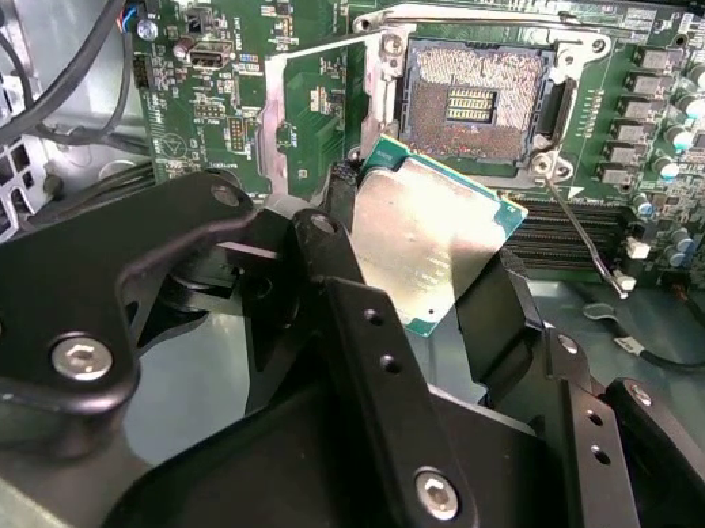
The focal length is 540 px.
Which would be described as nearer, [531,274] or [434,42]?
[434,42]

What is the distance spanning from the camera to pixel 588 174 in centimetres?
24.1

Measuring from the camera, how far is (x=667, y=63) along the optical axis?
0.209 m

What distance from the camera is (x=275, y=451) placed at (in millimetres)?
70

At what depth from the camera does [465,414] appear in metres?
0.088

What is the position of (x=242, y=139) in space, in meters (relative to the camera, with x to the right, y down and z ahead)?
(-0.049, -0.056, 0.245)

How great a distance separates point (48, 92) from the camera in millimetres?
178

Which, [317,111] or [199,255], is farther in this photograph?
[317,111]

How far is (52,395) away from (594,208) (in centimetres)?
24.4

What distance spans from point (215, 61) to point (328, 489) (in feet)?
0.641

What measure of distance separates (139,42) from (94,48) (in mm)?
40

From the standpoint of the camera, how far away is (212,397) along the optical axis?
0.686 ft

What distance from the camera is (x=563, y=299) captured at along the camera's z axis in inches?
10.81

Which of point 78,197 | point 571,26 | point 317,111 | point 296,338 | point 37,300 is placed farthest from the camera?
point 78,197

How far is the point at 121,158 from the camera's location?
0.274m

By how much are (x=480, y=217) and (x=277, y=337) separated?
6.6 centimetres

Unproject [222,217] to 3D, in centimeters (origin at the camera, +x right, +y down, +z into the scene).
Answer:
(-2.5, -0.9, 10.4)

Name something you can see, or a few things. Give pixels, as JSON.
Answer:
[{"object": "cpu cover", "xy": [272, 128]}]
